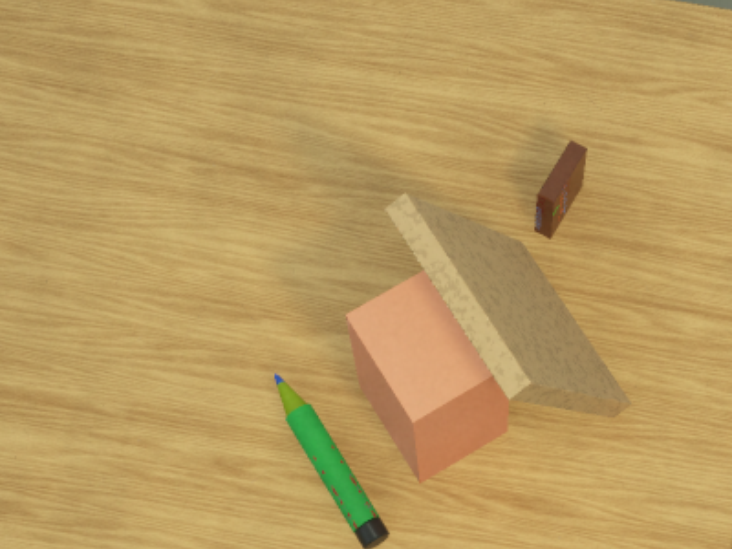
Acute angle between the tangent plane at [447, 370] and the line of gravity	90°
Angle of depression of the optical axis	68°
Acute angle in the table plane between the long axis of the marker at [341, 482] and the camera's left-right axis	60°
